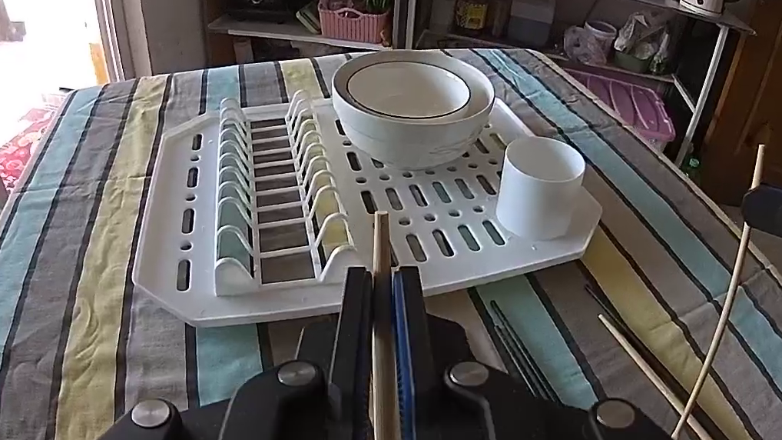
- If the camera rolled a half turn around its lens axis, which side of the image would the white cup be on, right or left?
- left
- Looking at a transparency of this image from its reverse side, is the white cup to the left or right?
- left
